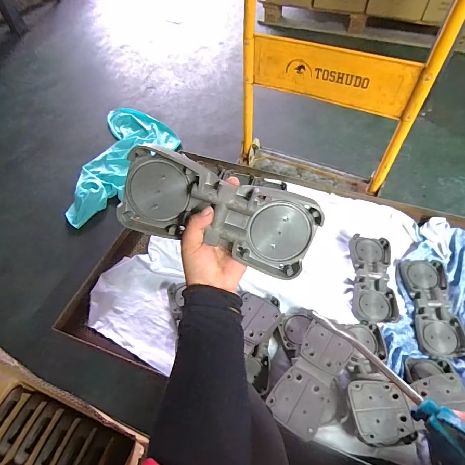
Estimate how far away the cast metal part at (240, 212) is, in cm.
37.7
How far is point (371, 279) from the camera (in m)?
0.805
